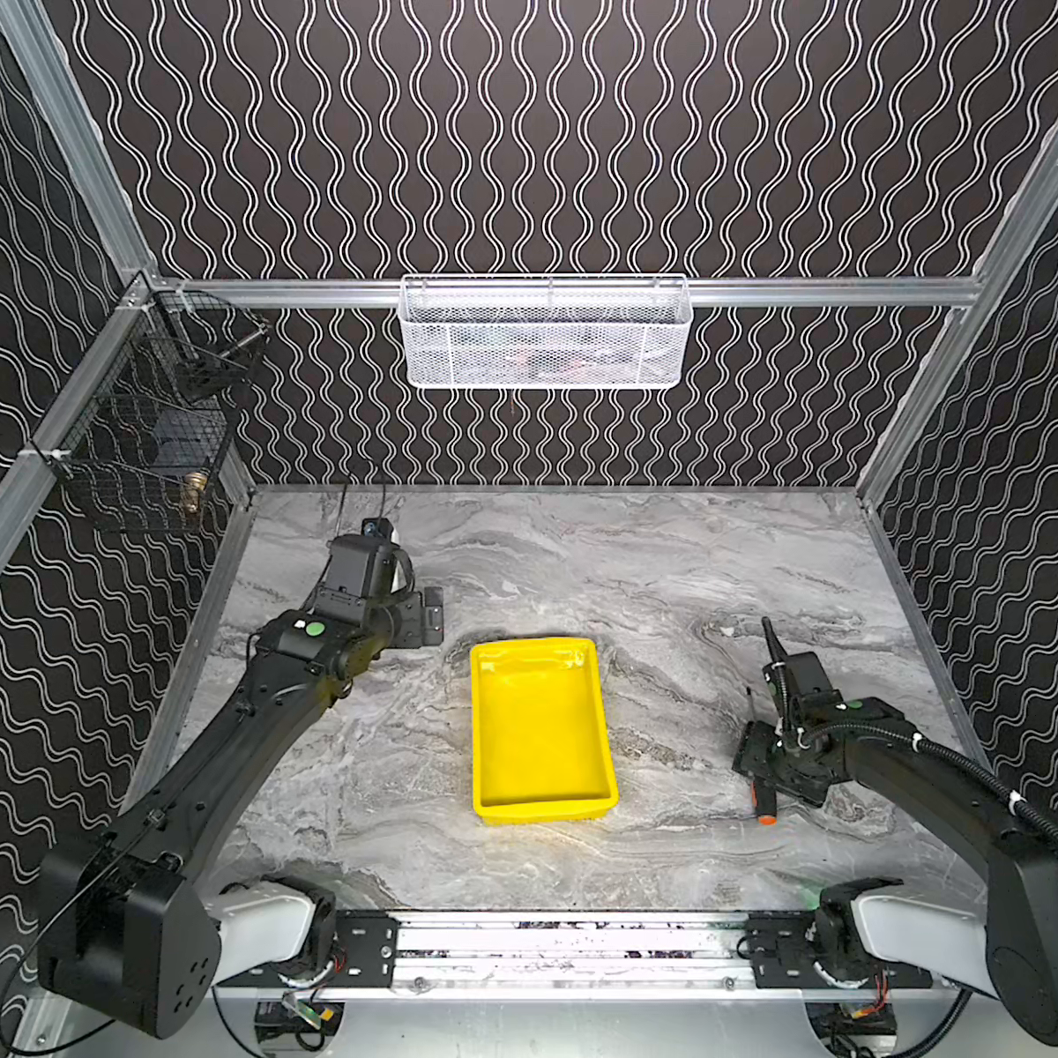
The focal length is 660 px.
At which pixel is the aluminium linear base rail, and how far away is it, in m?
(436, 956), 0.768 m
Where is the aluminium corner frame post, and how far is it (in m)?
(930, 391), 1.067 m
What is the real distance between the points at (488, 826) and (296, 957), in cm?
27.8
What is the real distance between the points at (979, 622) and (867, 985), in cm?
53.4
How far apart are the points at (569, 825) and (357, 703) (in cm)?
34.7
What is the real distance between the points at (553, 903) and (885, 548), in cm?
86.6
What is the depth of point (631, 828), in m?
0.854
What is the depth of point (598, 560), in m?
1.132
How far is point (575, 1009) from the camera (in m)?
0.725
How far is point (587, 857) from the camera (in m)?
0.830
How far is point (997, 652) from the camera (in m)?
0.926
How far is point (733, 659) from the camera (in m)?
1.007
